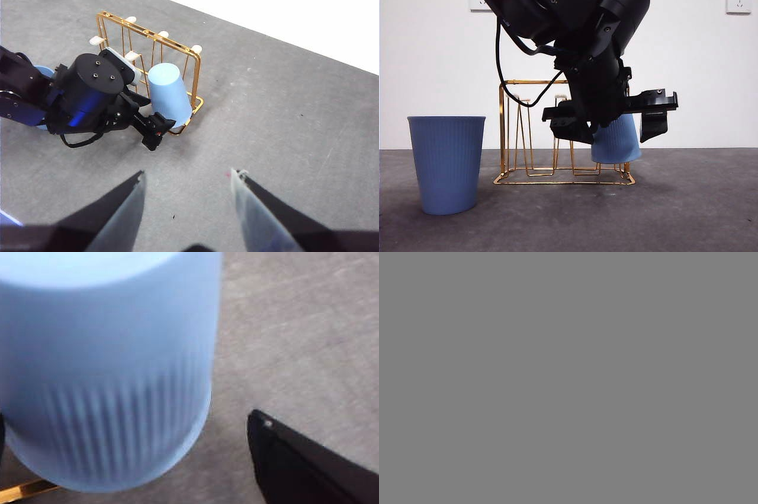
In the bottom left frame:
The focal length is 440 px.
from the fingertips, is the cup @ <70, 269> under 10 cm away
yes
